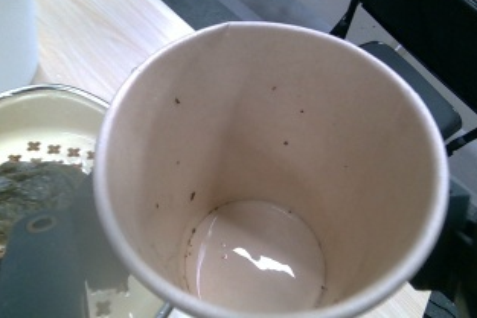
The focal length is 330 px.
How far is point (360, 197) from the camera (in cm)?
9.6
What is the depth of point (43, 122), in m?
0.20
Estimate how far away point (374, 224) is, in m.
0.09
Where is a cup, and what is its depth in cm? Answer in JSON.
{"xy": [267, 165], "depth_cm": 13.5}
